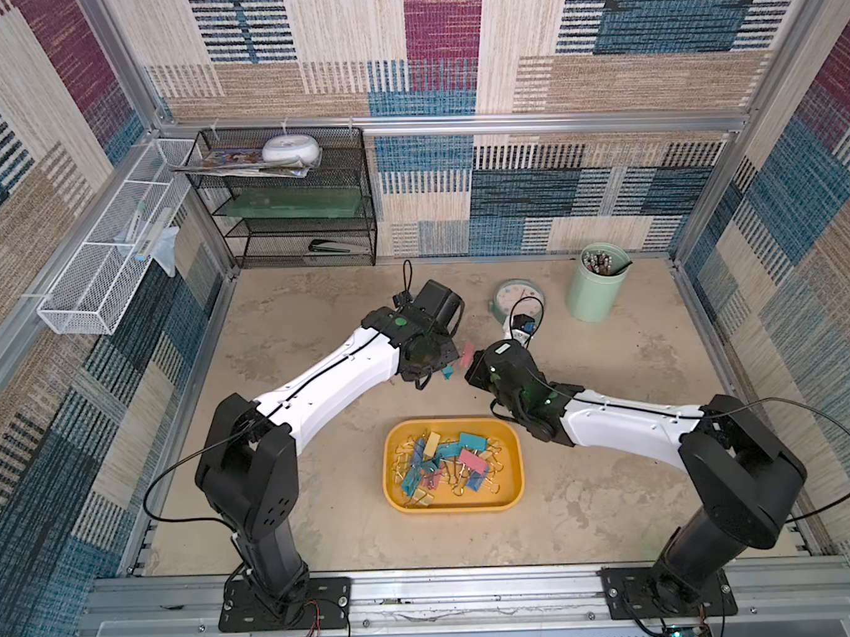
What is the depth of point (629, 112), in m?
0.960
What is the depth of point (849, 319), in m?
0.761
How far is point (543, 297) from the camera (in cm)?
110.2
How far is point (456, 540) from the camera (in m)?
0.817
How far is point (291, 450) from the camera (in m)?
0.451
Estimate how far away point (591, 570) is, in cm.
79.0
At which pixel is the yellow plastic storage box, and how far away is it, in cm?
(431, 466), 83.7 cm
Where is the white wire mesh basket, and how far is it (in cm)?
(91, 296), 71.2 cm
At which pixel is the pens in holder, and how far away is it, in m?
(600, 263), 0.977 m
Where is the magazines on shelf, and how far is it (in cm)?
(222, 162), 92.8 cm
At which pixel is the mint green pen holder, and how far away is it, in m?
(593, 297), 1.053 m
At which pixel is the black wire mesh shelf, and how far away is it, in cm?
(286, 195), 109.1 cm
